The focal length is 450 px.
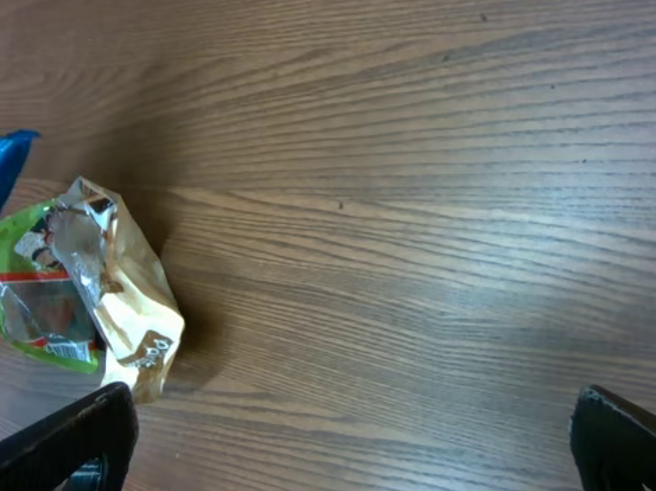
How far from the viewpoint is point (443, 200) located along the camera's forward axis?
1.028ft

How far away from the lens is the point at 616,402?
0.078m

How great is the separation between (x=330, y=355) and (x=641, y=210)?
0.232 m

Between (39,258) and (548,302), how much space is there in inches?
17.20

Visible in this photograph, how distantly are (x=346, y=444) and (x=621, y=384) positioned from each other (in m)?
0.194

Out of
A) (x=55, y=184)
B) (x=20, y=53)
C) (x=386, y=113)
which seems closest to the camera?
(x=386, y=113)

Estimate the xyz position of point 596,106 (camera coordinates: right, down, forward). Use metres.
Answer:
(0.167, -0.087, 0.270)

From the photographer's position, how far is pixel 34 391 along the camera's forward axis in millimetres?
523

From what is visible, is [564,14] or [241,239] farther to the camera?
[241,239]

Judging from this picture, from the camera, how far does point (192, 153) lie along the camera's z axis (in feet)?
1.395

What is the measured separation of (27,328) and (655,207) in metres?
0.529

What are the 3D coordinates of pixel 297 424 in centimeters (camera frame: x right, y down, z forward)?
(-2.4, 14.4, 36.4)

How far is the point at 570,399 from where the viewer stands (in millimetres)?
272

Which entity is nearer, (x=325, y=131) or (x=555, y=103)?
(x=555, y=103)

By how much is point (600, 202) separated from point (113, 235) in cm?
36.4

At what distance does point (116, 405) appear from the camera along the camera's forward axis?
0.091 m

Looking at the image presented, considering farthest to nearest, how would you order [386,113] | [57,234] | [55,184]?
[55,184]
[57,234]
[386,113]

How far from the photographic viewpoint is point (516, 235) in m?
0.290

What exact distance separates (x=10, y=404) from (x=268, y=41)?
1.661ft

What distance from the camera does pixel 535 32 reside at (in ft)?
0.946

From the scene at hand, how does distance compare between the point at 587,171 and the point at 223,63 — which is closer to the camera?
the point at 587,171

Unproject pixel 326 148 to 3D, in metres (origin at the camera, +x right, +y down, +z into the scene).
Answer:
(0.000, -0.077, 0.359)

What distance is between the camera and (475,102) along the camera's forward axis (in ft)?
1.001
